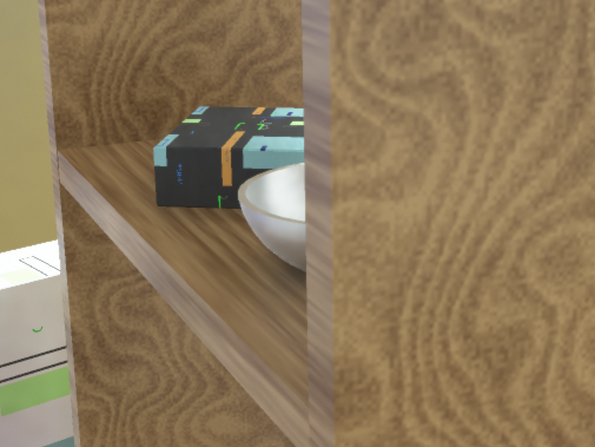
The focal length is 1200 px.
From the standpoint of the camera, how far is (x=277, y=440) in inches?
29.91

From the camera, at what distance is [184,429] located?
73.1 cm

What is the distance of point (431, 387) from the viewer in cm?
34.5

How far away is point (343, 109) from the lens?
30.9cm

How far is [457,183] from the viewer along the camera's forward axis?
329 mm

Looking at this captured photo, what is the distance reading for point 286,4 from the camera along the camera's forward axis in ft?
2.234

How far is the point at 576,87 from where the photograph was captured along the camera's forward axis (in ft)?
1.103

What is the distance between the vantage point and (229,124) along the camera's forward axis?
22.85 inches
